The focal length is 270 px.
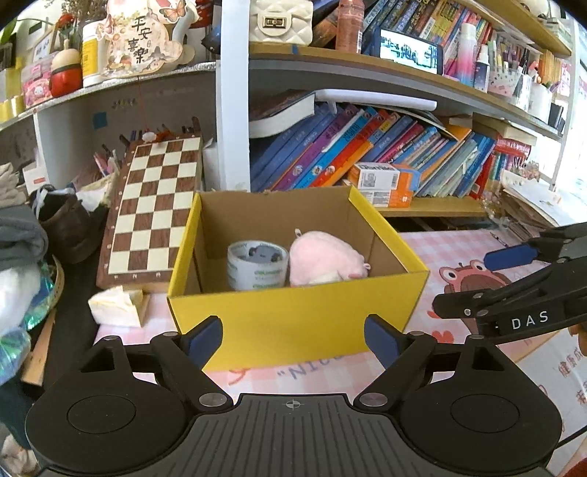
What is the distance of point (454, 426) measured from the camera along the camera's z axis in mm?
44

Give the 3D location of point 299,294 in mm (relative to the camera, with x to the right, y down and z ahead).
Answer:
(4, 34, 222)

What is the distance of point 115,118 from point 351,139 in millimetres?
593

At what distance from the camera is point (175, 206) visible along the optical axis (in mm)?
373

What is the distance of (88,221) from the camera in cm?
33.0

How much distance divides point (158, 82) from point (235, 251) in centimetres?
51.3

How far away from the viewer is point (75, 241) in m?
0.306

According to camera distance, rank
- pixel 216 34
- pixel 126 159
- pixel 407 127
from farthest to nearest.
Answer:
pixel 407 127 > pixel 126 159 > pixel 216 34

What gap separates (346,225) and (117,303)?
35.9cm

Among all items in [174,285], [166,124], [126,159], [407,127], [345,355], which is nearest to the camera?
[174,285]

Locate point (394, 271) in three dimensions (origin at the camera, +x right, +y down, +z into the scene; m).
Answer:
(0.115, 0.021, 0.302)

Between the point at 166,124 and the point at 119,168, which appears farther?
the point at 166,124

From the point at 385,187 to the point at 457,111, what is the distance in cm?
43.8

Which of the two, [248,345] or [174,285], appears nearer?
[174,285]

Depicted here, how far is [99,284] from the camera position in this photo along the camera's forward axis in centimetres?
30.8

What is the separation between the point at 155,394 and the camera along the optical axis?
0.057 metres

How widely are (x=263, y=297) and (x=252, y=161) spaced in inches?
13.94

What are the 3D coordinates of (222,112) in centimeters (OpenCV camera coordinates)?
(-10.5, -20.4, 35.1)

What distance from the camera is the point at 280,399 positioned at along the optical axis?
0.061 m

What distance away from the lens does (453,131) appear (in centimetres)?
54.2

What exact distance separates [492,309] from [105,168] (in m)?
0.694

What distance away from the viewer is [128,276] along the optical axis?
32.1 centimetres

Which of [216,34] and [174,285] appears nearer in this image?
[174,285]
